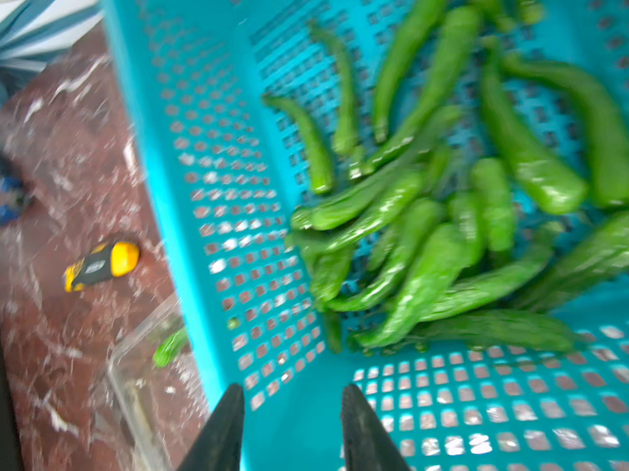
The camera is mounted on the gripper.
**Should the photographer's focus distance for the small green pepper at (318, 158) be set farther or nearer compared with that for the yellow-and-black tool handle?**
nearer

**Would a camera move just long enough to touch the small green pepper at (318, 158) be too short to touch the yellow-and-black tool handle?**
yes

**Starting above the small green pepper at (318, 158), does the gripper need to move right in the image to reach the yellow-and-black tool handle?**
no

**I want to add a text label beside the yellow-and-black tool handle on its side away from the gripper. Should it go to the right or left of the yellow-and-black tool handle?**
left

